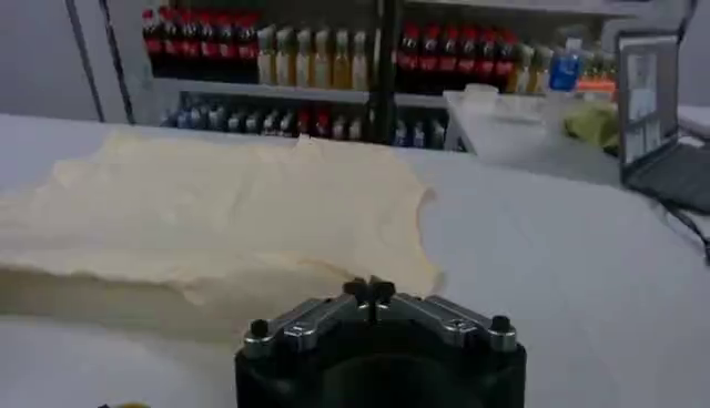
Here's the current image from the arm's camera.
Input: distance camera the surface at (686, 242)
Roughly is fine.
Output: Around 47 centimeters.
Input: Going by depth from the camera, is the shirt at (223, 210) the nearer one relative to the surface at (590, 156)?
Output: Yes.
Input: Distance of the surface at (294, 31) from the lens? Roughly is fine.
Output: Around 138 centimeters.
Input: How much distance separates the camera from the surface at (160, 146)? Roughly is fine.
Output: Around 64 centimeters.
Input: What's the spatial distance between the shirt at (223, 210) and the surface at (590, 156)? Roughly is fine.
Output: Around 72 centimeters.
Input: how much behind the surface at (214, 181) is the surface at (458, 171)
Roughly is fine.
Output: Around 8 centimeters.
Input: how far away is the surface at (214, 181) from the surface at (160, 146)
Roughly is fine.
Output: Around 17 centimeters.
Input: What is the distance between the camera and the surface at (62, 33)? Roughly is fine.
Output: Around 191 centimeters.
